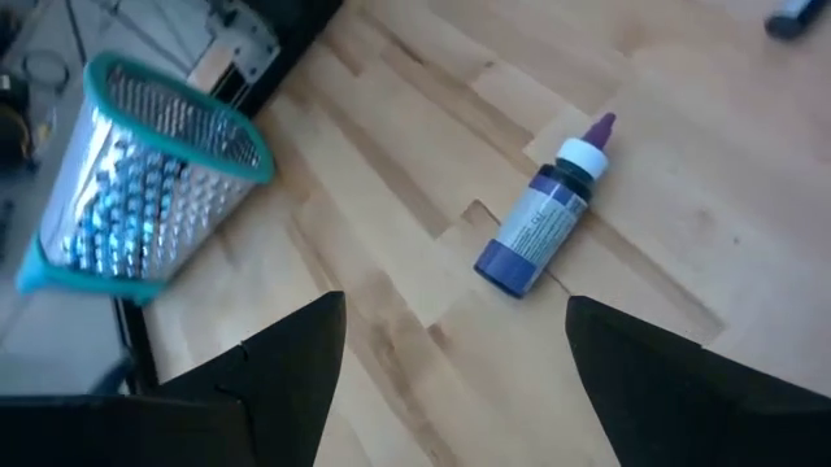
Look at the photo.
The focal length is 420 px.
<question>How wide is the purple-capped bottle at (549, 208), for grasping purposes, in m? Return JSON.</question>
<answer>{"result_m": 0.034}</answer>
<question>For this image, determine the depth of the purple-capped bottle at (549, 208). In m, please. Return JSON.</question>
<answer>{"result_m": 0.234}</answer>
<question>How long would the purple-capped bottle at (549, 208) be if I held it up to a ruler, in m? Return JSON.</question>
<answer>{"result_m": 0.121}</answer>
